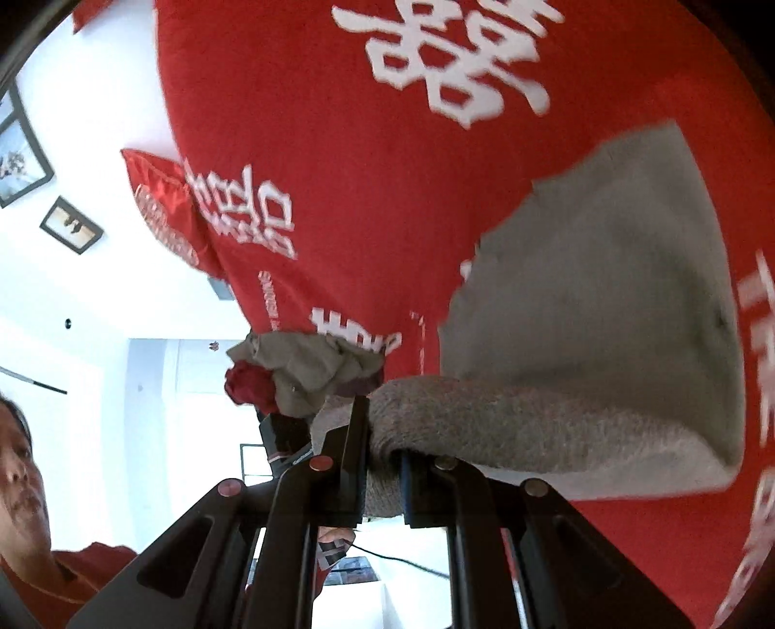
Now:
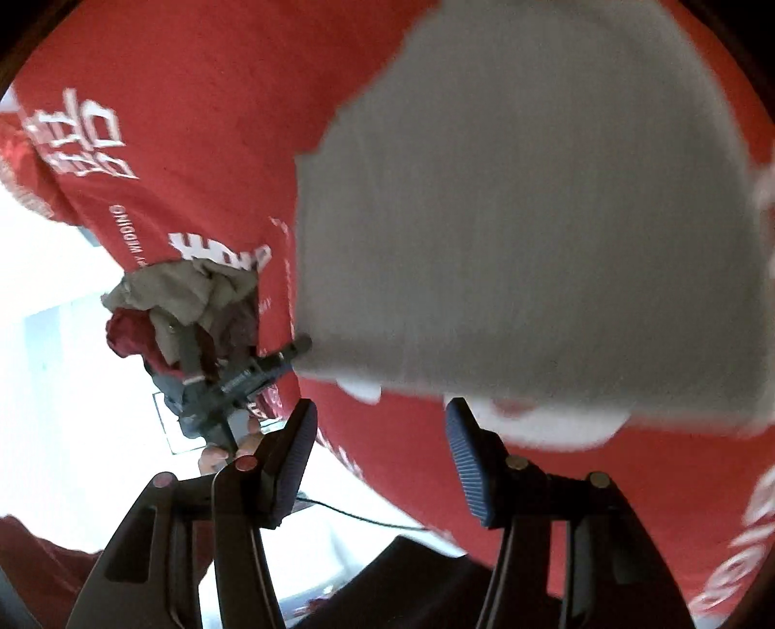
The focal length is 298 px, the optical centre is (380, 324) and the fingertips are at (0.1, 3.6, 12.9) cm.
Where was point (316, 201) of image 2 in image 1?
[465, 307]
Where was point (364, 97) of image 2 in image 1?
[525, 222]
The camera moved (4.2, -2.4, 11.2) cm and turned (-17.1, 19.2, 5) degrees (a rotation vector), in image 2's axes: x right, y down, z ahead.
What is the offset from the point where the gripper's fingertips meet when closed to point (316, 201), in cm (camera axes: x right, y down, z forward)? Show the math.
Same point in image 1: (465, 307)
Lens distortion: too large to triangulate
Depth by eye ≈ 29.7 cm
Right of the camera ≈ -7.0 cm
Down from the camera ≈ -13.4 cm
Offset = (right, down, depth) − fingertips = (-7.0, -13.4, 29.7) − (0.1, 3.6, 12.9) = (-7.1, -17.0, 16.8) cm
Between the fingers? no
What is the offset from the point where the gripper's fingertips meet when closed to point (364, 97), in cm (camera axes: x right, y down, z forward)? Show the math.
Same point in image 1: (525, 222)
Lens distortion: too large to triangulate
Depth by eye ≈ 21.0 cm
Right of the camera ≈ -1.4 cm
Down from the camera ≈ -20.6 cm
Offset = (right, down, depth) − fingertips = (-1.4, -20.6, 21.0) − (0.1, 3.6, 12.9) = (-1.5, -24.2, 8.1) cm
Between the fingers? no
